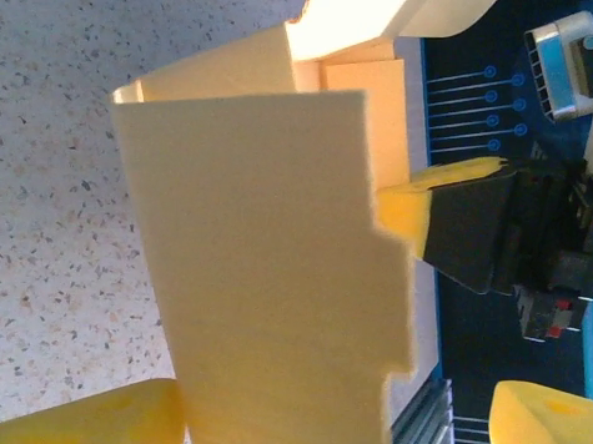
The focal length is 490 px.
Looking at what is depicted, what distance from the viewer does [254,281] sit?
0.075 metres

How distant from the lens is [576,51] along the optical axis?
186 millimetres

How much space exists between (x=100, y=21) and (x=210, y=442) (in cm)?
19.6

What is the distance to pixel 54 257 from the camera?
19.5cm

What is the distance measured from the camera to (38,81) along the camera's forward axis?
0.632 ft

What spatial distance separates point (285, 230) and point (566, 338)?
0.737 metres

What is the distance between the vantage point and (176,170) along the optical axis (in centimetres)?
7.7

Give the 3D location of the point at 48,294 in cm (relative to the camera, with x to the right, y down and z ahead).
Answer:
(-9.5, 2.8, 19.2)

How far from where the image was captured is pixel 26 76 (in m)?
0.189

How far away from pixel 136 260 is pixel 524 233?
0.178 m

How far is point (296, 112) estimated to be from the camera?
2.49 inches

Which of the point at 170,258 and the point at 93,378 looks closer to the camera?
the point at 170,258

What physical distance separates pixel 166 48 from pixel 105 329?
14.2 centimetres

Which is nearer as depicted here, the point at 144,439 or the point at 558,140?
the point at 144,439

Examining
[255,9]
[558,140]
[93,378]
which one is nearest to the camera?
[93,378]

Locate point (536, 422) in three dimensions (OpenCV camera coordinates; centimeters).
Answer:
(3.7, 3.1, 7.2)

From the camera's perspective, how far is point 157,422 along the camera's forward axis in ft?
0.276

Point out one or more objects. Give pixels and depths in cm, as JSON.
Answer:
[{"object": "notched panel", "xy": [269, 303], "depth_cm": 7.4}]
